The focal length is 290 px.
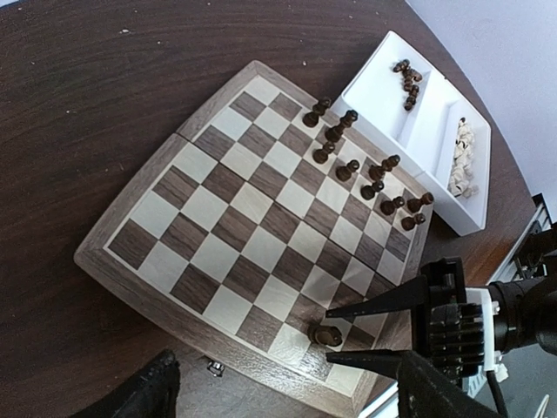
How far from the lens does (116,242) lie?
205 mm

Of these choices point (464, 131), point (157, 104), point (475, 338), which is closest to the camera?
point (475, 338)

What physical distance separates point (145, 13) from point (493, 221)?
654 mm

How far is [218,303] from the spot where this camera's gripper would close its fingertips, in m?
0.140

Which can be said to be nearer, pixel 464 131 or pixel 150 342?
pixel 150 342

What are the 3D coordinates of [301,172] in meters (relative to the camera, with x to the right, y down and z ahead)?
(0.015, -0.044, 0.285)

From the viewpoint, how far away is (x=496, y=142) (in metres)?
0.550

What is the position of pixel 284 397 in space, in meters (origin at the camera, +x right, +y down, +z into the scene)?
(-0.002, 0.166, 0.237)

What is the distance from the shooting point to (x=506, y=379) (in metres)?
0.344

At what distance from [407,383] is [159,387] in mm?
81

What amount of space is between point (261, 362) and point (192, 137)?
0.206 metres

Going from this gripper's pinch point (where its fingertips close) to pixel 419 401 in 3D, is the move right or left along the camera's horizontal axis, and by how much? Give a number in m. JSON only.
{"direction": "right", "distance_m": 0.041}

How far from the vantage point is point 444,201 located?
353 millimetres

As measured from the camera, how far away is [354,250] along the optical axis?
0.920 feet

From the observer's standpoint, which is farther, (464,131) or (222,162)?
(464,131)

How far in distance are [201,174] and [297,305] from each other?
140 millimetres

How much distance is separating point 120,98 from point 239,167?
0.159 m

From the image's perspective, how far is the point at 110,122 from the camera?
0.253 metres

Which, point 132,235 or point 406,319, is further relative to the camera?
point 406,319

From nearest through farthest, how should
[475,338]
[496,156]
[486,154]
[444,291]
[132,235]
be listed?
[475,338]
[444,291]
[132,235]
[486,154]
[496,156]

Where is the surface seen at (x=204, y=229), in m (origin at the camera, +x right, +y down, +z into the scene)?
(-0.067, 0.009, 0.235)

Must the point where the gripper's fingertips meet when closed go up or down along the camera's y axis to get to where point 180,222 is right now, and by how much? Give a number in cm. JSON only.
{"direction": "up", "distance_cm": 4.9}

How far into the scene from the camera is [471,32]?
57.9cm

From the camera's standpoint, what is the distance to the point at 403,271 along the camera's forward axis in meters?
0.296

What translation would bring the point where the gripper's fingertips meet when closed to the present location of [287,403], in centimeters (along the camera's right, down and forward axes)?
(0.0, 11.9, 14.3)

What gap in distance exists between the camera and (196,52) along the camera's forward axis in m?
0.317

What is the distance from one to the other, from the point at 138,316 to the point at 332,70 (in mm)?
398
